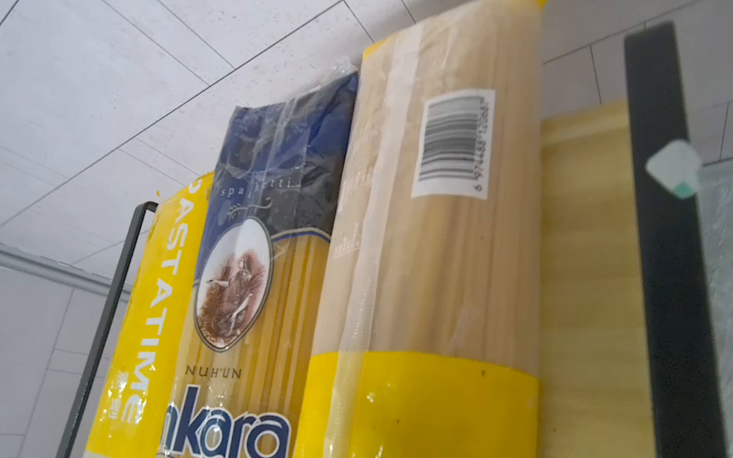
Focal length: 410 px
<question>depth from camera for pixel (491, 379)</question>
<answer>Pixel (491, 379) sits about 0.114 meters away.</answer>
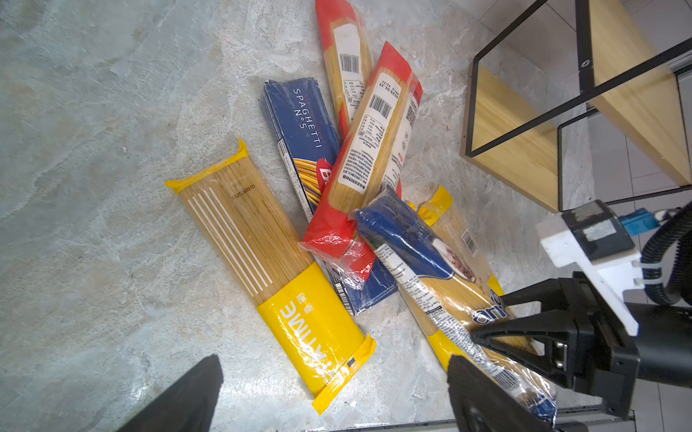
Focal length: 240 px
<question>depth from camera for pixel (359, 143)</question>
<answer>Pixel (359, 143) sits about 0.277 meters away.</answer>
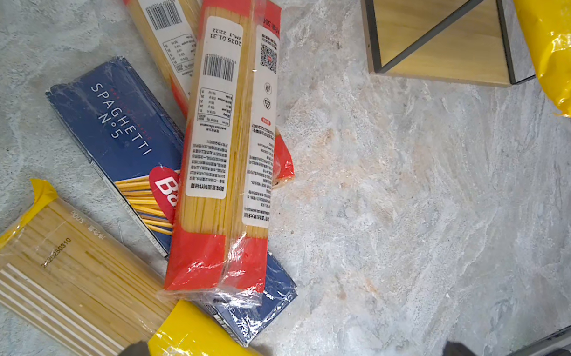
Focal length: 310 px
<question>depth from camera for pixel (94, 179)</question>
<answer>Pixel (94, 179) sits about 0.293 meters away.</answer>
